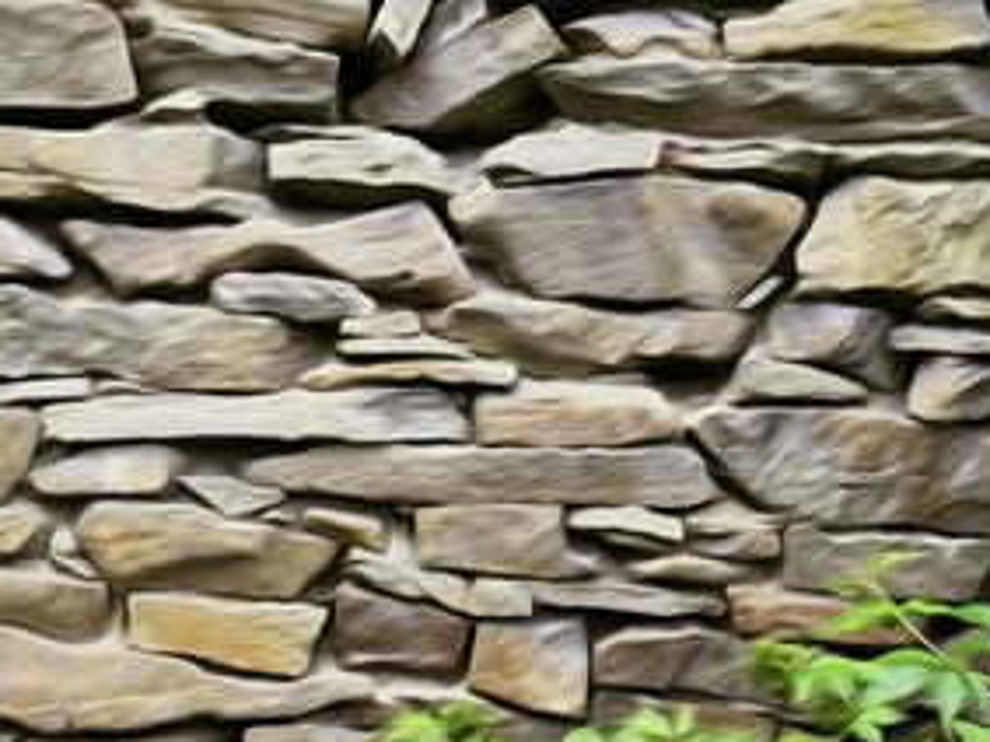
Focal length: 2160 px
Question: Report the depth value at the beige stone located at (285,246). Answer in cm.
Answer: 174.4

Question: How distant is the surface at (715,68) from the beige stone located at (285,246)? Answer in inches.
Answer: 14.6

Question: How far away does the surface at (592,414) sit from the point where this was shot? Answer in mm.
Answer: 1758

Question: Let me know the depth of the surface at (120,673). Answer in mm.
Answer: 1783

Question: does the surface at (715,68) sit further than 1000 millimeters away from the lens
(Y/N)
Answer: Y

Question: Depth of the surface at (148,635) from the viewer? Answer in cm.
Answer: 178.6

